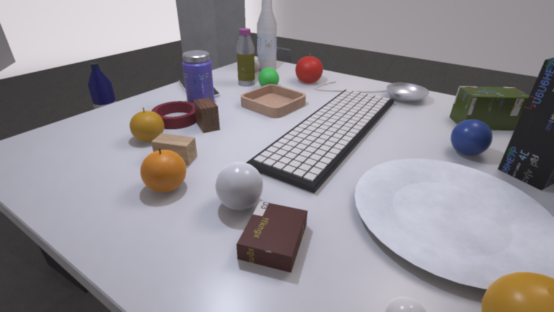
Question: The tray seen at (273, 99) is it farther from camera than the box seen at (490, 106)?
(A) No
(B) Yes
Answer: B

Question: What is the distance between the camera and the block seen at (206, 114)?
(A) 651 millimeters
(B) 1702 millimeters
(C) 1052 millimeters
(D) 402 millimeters
Answer: A

Question: How far does the camera sit from point (374, 218)?
(A) 220 millimeters
(B) 867 millimeters
(C) 437 millimeters
(D) 1721 millimeters
Answer: C

Question: Less than 500 millimeters between the lens and point (303, 259)?
(A) Yes
(B) No
Answer: A

Question: Which is the closer of the two, point (370, 184) or point (22, 143)?
(A) point (370, 184)
(B) point (22, 143)
Answer: A

Question: How far is point (22, 143) from the block seen at (206, 114)?
(A) 350 millimeters
(B) 701 millimeters
Answer: A

Question: Which is further into the scene, point (522, 103) or point (138, 97)?
(A) point (138, 97)
(B) point (522, 103)
Answer: A

Question: Does the gap between the lens and point (149, 181) exceed 200 millimeters?
(A) Yes
(B) No
Answer: A

